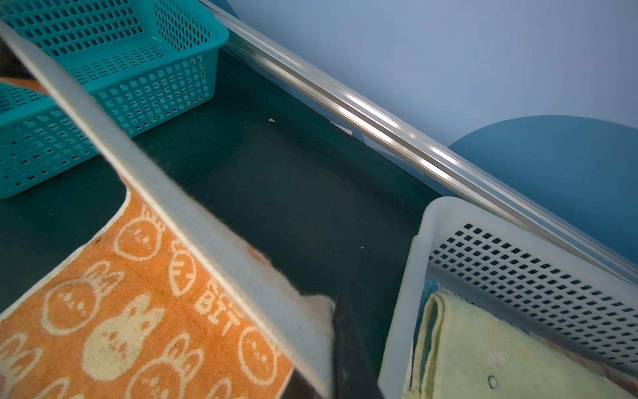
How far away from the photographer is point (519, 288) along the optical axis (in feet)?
0.861

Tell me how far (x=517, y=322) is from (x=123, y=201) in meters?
0.519

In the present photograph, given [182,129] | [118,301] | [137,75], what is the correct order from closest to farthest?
1. [118,301]
2. [137,75]
3. [182,129]

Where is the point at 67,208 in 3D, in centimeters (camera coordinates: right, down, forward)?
(-29.9, 2.7, 26.4)

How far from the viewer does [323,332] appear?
0.236 ft

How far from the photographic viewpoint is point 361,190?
0.341 m

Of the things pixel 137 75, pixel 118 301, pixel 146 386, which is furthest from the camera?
pixel 137 75

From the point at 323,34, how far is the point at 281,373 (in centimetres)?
39.0

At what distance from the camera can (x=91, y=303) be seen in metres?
0.221

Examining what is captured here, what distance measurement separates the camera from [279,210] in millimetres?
305

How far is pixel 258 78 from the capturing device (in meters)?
0.424

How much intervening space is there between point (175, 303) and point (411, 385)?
0.784 feet

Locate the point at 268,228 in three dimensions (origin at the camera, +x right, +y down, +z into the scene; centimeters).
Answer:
(-6.6, 5.4, 29.1)

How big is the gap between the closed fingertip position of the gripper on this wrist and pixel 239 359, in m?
0.188

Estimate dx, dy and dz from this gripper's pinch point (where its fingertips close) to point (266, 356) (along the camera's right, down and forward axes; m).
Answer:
(-0.054, 0.113, 0.133)

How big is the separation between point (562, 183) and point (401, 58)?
0.242 meters

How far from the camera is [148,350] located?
21.2 centimetres

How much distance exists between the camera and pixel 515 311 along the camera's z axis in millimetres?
281

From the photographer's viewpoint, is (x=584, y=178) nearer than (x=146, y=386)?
No

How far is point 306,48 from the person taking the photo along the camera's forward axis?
34.7 centimetres

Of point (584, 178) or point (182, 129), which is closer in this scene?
point (584, 178)

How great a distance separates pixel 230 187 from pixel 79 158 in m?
0.177

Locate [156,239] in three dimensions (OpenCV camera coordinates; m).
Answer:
(-0.189, 0.060, 0.258)

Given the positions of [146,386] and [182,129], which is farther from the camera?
[182,129]

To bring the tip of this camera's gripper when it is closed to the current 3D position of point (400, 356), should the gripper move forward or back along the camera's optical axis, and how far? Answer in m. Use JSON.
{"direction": "forward", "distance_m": 0.064}

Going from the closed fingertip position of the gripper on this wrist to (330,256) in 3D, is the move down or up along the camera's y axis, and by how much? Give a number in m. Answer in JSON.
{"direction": "down", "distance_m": 0.036}

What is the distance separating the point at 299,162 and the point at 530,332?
36.6cm
